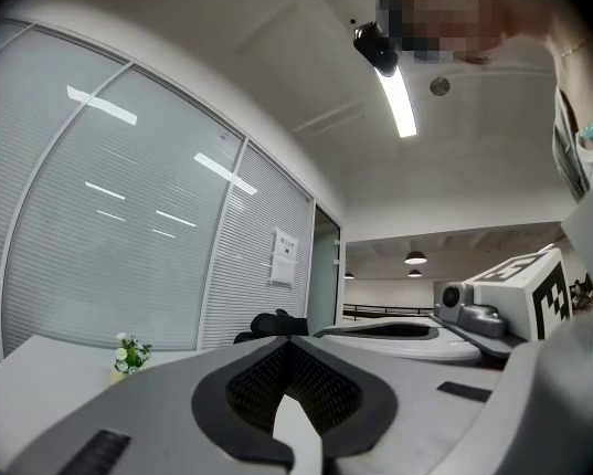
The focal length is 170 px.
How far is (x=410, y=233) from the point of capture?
2.339m

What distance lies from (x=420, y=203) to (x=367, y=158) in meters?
1.201

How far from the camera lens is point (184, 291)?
0.824 m

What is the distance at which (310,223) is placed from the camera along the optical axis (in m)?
2.067

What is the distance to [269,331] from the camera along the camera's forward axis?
2.924 feet

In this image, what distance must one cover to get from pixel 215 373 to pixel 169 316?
101.7cm

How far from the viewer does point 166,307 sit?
0.718 meters

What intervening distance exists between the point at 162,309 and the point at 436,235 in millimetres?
3313

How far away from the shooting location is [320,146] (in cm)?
252.7

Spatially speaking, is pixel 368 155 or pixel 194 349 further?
pixel 368 155

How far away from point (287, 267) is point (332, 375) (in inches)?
60.63

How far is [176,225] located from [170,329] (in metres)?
0.605

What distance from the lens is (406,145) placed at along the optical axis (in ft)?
7.738

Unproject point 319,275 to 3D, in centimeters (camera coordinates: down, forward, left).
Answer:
(63.1, 270.3, -38.9)

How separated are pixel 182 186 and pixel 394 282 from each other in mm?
6348

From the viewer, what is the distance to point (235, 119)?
51.17 inches

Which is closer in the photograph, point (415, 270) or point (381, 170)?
point (381, 170)

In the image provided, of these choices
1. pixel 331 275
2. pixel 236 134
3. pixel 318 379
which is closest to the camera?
pixel 318 379

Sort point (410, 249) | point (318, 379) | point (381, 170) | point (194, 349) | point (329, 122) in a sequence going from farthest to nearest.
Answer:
point (410, 249) > point (381, 170) > point (329, 122) > point (194, 349) > point (318, 379)

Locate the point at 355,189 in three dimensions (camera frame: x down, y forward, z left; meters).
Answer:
(-0.951, 3.156, -1.147)

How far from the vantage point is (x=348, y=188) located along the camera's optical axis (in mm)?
3242

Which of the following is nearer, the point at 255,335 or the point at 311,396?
the point at 311,396

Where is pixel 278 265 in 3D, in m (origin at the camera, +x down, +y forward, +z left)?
(0.255, 1.484, 0.160)
